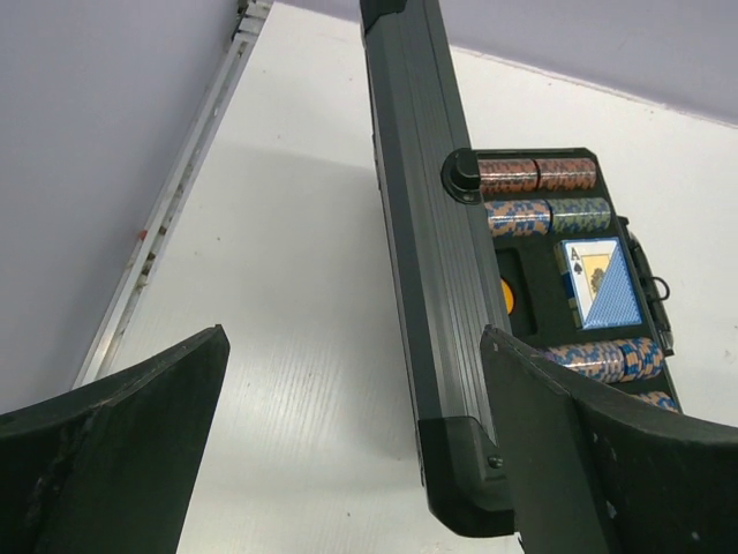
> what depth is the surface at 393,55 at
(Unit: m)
approx. 0.263 m
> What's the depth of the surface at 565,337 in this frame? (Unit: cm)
approx. 42.9 cm
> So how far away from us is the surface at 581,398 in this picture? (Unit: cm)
approx. 8.6 cm
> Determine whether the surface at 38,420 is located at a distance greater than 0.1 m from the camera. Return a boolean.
false
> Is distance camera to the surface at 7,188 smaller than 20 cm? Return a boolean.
false
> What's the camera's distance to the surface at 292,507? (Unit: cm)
approx. 39.6 cm
